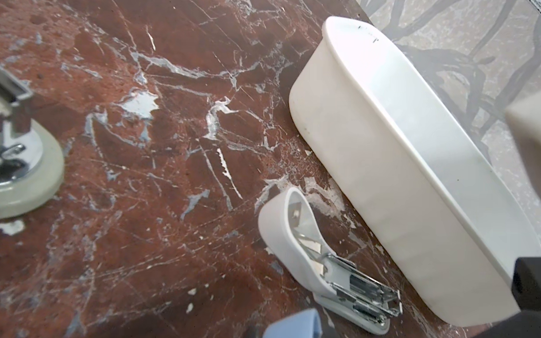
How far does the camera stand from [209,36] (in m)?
0.233

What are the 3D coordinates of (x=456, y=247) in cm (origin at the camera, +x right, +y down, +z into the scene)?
(11.7, 4.6, 17.7)

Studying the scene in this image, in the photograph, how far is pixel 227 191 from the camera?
0.542ft

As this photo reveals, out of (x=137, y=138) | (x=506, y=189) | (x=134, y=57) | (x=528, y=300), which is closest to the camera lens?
(x=528, y=300)

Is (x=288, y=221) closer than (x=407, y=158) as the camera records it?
Yes

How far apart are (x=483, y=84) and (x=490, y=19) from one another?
0.367 feet

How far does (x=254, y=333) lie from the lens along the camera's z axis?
0.088 m

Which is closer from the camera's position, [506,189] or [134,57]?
[134,57]

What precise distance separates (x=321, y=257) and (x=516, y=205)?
24.1cm

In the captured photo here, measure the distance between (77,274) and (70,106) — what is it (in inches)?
2.81

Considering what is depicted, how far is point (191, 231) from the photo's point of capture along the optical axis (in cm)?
14.1

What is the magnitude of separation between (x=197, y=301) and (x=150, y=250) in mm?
27

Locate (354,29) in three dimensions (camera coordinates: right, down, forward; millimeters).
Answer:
(72, -110, 249)

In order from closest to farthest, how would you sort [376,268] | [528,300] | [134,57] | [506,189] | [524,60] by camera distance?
[528,300], [134,57], [376,268], [506,189], [524,60]

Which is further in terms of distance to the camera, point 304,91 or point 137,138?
point 304,91

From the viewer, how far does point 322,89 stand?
0.670 ft

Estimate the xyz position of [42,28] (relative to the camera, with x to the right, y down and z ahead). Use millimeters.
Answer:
(-109, -63, 154)

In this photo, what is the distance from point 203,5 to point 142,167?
0.165 m

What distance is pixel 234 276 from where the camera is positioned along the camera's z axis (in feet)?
0.462

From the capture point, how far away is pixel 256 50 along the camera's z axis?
0.266 m

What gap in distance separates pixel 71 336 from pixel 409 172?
0.180 meters

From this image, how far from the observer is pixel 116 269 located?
11.6 cm

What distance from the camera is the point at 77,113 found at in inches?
5.54
